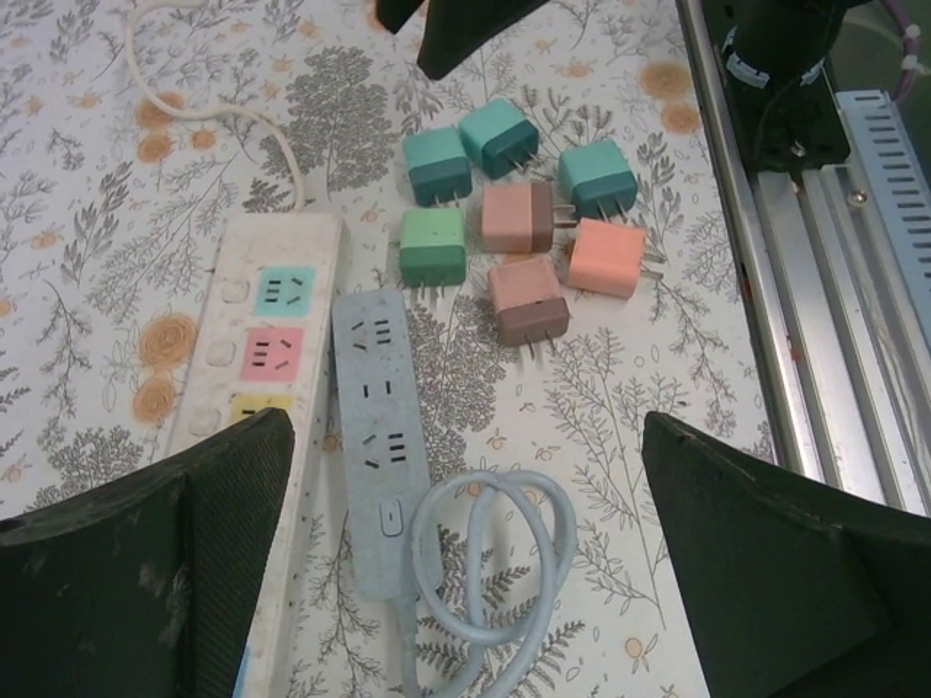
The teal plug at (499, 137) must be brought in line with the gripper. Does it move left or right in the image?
Left

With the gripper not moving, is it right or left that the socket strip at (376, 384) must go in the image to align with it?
Right

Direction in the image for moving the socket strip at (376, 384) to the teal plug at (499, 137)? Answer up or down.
Up

